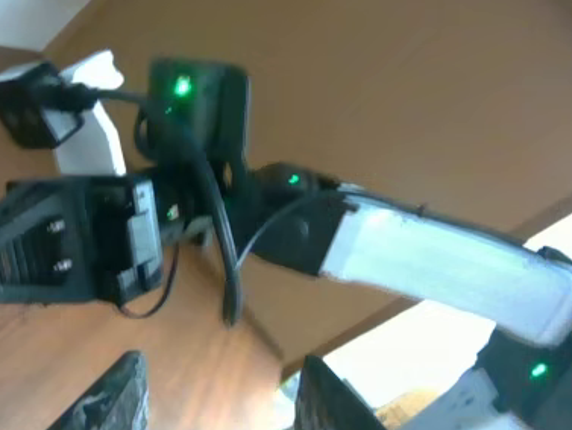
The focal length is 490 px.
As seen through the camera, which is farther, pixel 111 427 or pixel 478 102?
pixel 478 102

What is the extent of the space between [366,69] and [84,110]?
724 millimetres

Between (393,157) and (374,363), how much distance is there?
1.857 metres

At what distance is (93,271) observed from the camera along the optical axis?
26.5 centimetres

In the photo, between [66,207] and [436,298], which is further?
[436,298]

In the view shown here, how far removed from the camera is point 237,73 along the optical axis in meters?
0.321

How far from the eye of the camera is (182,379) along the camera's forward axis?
0.692m

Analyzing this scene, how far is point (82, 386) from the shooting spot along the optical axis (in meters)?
0.524

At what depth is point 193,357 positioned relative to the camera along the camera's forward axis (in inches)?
29.43

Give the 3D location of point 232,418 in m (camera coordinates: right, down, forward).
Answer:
(-0.081, 0.305, 0.740)

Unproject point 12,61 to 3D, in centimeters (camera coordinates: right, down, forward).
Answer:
(-48.5, -27.3, 82.0)

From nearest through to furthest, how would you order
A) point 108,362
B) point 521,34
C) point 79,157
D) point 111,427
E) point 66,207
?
1. point 111,427
2. point 66,207
3. point 79,157
4. point 108,362
5. point 521,34

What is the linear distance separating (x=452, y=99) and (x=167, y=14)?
0.549 m

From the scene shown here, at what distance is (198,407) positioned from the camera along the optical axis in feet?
2.235

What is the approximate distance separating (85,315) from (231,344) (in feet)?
1.097

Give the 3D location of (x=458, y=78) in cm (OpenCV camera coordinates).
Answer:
(30.1, -24.0, 89.6)

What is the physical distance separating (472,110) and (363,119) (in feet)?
0.617

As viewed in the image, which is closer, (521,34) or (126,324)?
(126,324)

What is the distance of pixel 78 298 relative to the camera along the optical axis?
0.260m

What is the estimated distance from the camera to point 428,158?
93.9 cm

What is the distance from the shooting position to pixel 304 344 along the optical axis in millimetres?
1055

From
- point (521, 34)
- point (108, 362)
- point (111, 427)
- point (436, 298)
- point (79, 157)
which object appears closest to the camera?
point (111, 427)

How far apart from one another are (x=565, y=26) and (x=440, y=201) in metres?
0.346
